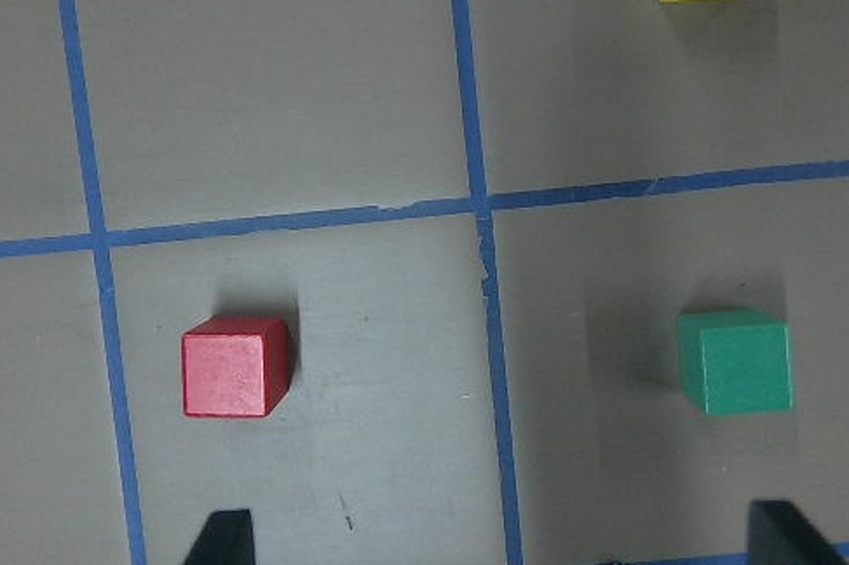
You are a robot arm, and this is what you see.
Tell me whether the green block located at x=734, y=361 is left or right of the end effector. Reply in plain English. My answer: right.
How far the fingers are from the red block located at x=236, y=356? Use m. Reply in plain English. Around 0.319 meters to the red block located at x=236, y=356.
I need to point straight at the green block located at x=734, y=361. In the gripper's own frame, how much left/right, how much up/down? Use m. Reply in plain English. To line the gripper up with the green block located at x=734, y=361 in its own frame, it should move 0.152 meters to the right and 0.045 meters down.
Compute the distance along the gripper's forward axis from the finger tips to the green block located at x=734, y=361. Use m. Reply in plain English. Still 0.282 meters.
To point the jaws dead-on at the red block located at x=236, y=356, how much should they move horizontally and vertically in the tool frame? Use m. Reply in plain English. In the gripper's frame, pointing the fingers straight at the red block located at x=236, y=356 calls for a shift of 0.125 meters to the left and 0.045 meters down.
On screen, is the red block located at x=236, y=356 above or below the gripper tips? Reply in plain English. The red block located at x=236, y=356 appears above the gripper tips in the image.
